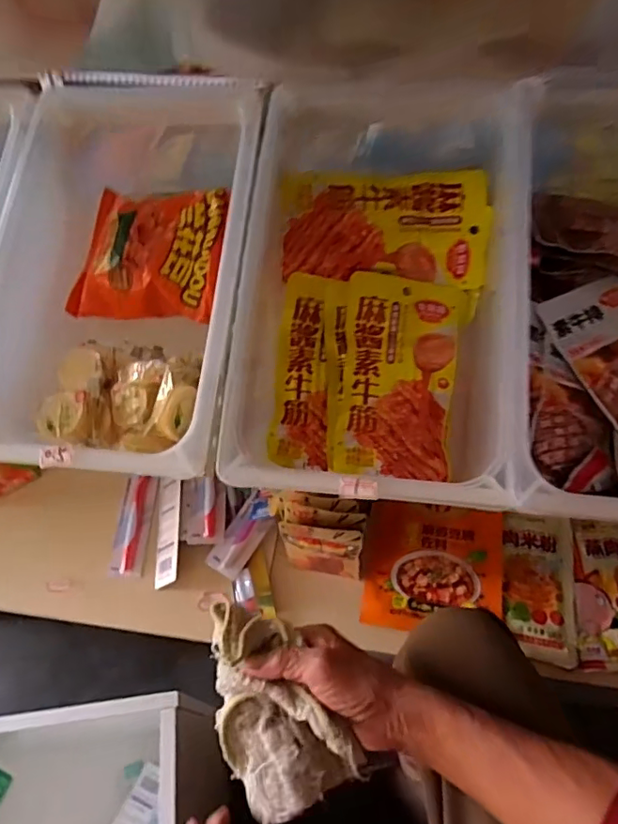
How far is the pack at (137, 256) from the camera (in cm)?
50.4
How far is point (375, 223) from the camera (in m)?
0.449
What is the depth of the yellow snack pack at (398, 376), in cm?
44.8
